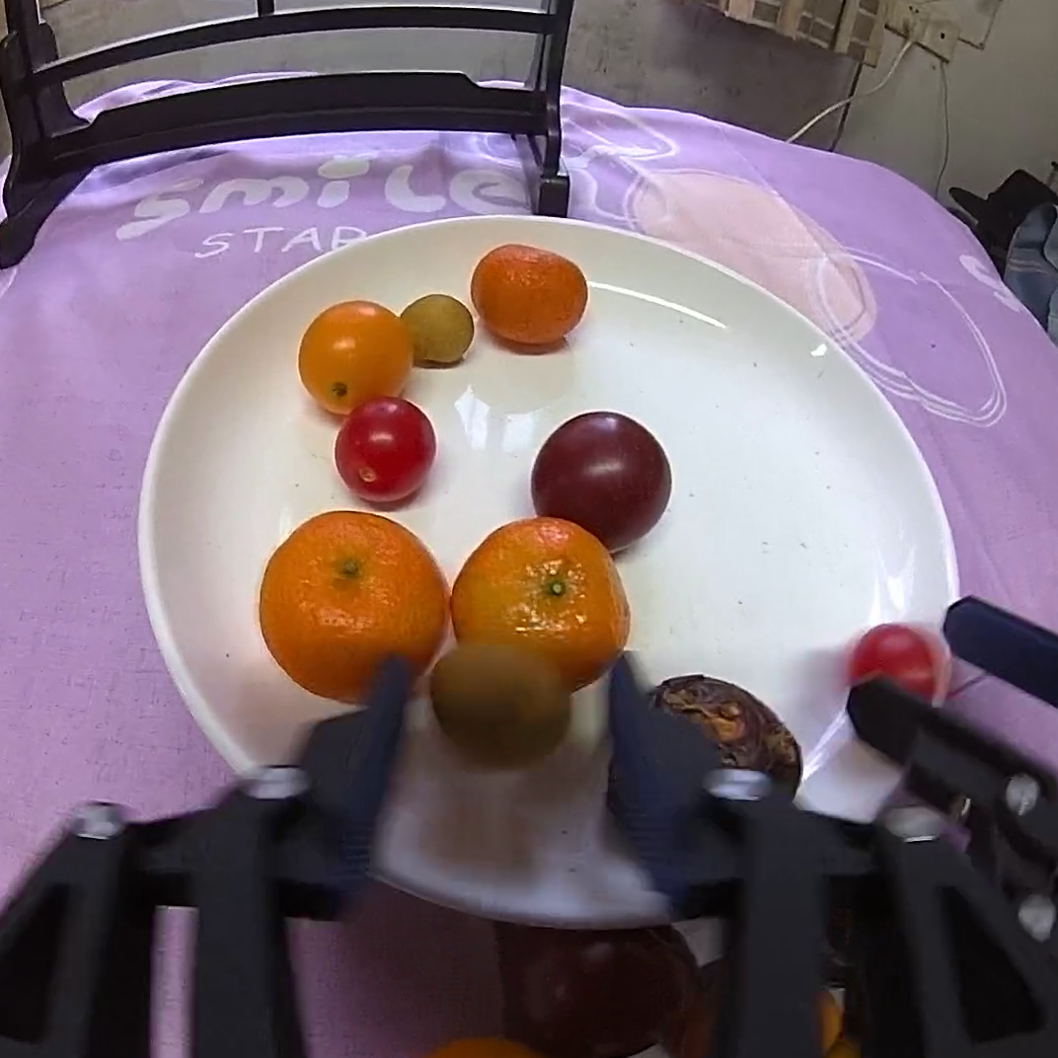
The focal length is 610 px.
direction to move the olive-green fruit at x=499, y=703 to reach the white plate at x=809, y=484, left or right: right
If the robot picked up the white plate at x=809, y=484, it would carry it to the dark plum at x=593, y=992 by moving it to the left in the frame.
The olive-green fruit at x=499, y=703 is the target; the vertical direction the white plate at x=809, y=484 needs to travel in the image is down.
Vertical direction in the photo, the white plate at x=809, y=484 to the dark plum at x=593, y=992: down.
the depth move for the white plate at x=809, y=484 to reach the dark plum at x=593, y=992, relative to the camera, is closer
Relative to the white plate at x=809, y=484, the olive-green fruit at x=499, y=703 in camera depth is closer.
